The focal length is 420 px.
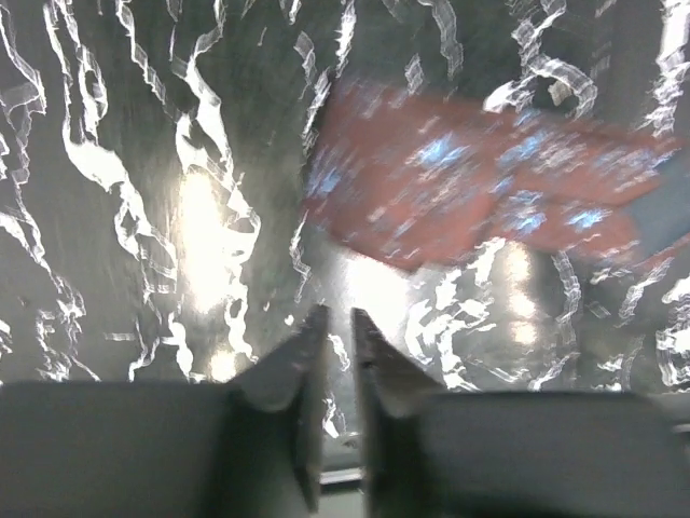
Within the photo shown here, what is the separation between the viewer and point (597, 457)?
0.100 ft

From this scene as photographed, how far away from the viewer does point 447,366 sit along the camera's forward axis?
10.29 inches

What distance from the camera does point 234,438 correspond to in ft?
0.131

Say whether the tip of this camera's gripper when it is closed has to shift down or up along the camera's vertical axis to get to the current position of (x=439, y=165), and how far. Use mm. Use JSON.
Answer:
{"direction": "up", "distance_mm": 59}

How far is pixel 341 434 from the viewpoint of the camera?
265mm

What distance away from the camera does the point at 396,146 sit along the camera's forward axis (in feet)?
0.560

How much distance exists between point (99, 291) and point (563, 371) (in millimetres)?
285

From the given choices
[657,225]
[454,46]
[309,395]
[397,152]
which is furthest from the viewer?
[657,225]

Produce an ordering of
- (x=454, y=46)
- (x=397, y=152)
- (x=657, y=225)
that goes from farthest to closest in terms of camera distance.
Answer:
(x=657, y=225), (x=454, y=46), (x=397, y=152)

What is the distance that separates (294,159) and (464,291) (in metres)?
0.124

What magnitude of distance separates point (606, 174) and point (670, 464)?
250 mm

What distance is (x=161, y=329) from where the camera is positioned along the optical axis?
0.236 meters

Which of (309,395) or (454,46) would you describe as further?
(454,46)

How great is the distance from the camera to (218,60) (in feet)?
0.676

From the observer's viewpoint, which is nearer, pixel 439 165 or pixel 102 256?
pixel 439 165

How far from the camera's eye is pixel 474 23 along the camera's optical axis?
0.704 ft

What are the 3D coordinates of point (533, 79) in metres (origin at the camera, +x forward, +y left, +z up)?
(0.224, -0.100, 0.099)

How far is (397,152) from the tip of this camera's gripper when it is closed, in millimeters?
71

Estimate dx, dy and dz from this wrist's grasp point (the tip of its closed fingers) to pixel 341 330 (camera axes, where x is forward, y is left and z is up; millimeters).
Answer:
(99, 1, -21)

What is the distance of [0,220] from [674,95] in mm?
370

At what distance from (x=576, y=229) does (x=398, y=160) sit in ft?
0.430

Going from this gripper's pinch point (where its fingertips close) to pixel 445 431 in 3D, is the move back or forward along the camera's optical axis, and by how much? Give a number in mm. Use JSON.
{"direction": "back", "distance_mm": 112}

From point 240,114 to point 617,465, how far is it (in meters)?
0.217

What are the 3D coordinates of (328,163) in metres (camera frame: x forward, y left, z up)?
(0.184, 0.008, 0.043)

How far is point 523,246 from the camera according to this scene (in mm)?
247

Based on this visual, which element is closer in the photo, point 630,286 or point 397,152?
point 397,152

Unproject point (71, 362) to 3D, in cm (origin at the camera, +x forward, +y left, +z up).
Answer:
(23.5, 15.5, -5.6)
